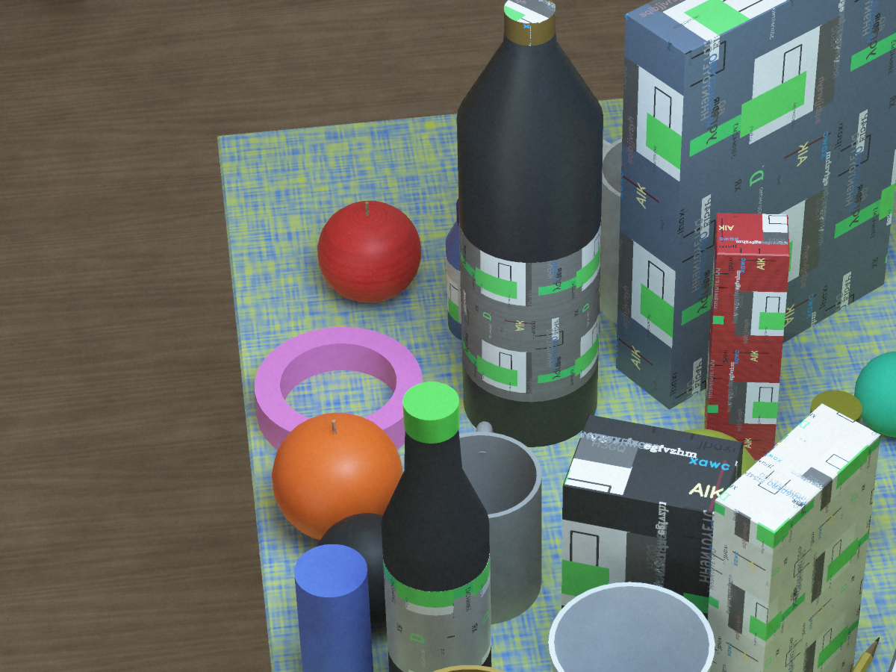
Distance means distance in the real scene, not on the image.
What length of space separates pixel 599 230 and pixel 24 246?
4.396ft

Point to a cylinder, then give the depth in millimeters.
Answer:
(334, 610), 1532 millimeters

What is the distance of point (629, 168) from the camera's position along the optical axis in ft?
5.49

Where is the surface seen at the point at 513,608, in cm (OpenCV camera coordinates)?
(3.9, 16.4, 162.3)

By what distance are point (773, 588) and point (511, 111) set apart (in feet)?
1.08

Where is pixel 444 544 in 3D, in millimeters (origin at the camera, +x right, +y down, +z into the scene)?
(-2, 114, 1470)

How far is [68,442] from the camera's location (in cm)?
265.7

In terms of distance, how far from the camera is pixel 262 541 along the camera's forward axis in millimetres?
1681

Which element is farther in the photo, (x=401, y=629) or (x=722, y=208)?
(x=722, y=208)

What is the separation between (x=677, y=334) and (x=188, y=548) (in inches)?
36.75

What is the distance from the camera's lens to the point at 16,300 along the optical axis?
2.82 meters

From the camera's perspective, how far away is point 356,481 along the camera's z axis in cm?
163.1

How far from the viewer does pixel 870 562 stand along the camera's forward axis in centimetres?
165.7

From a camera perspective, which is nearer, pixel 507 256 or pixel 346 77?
pixel 507 256

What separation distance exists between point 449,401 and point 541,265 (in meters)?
0.23

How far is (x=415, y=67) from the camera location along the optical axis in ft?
10.22

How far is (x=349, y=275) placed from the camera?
71.29 inches

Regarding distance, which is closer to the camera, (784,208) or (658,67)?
(658,67)
